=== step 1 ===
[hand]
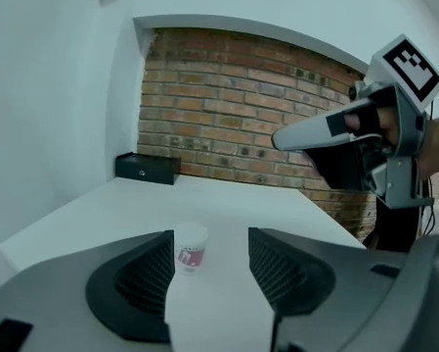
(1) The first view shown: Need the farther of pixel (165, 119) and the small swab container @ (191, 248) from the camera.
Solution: pixel (165, 119)
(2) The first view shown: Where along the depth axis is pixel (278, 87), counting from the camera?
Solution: ~56.8 centimeters
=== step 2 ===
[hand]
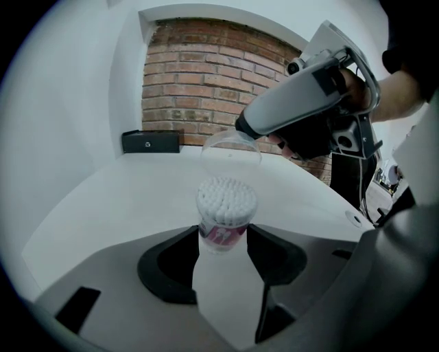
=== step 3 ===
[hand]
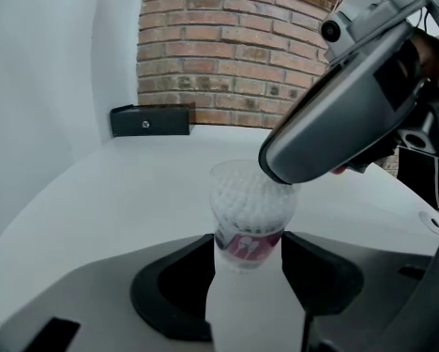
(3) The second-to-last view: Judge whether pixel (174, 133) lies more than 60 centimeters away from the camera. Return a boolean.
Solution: false
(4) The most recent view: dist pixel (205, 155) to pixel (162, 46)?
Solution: ~43.3 centimeters
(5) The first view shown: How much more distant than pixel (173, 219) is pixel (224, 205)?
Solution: ~11.0 centimeters
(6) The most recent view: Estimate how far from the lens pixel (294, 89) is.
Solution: ~42.0 centimeters
